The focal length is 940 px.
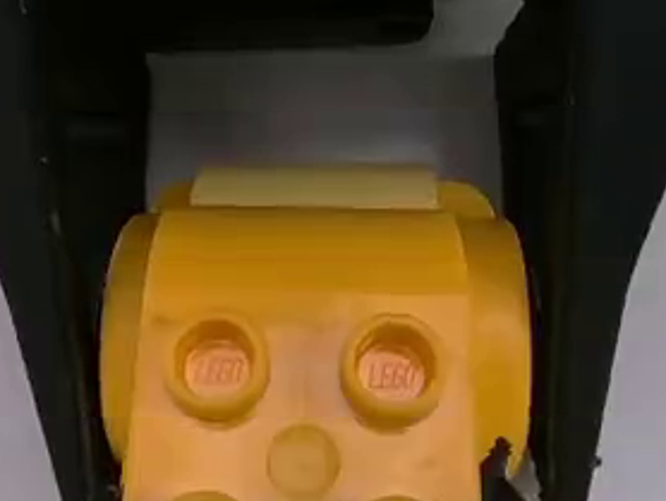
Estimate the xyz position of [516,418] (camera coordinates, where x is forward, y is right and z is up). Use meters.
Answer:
(0.102, 0.019, -0.018)

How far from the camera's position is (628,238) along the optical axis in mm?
113

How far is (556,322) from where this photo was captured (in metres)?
0.118

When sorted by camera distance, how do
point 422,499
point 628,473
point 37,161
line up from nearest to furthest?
1. point 422,499
2. point 37,161
3. point 628,473

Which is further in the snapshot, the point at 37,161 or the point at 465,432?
the point at 37,161

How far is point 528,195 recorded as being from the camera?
133mm

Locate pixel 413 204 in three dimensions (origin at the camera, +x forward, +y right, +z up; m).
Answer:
(0.104, 0.009, 0.005)

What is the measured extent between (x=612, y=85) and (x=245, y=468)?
0.190 feet

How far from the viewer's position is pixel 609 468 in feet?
0.467

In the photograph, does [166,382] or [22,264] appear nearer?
[166,382]

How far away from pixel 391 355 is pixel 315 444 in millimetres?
11

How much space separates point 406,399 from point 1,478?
0.266ft

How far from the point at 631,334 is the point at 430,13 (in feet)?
0.205

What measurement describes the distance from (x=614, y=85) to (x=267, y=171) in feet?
0.133

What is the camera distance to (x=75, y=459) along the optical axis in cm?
12.5

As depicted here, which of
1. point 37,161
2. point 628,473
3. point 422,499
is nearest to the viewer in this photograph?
point 422,499

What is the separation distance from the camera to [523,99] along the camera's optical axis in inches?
5.34

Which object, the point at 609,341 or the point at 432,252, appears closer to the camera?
the point at 432,252

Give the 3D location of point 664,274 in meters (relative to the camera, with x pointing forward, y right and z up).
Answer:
(0.153, 0.053, -0.004)

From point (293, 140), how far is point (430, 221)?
0.067 metres

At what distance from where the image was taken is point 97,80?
0.393ft

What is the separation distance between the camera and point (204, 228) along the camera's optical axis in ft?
0.319

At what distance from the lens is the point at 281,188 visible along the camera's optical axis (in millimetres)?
106
